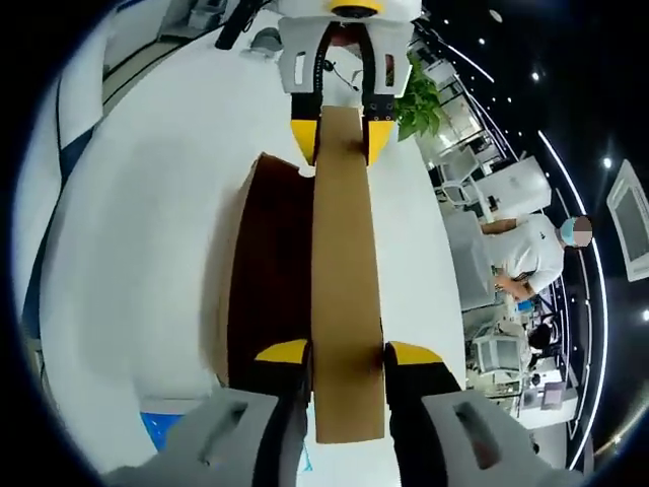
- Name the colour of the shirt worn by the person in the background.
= The person's shirt is white.
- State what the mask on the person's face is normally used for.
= Covering the nose and mouth
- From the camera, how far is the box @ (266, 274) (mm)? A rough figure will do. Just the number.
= 211
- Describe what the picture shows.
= A fisheye view shows grippers with yellow-tipped fingers holding a long brown box-like object above a white table, with a person and equipment in the room behind.
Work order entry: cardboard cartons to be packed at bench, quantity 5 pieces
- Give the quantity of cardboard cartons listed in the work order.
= The work order lists 5 pieces.
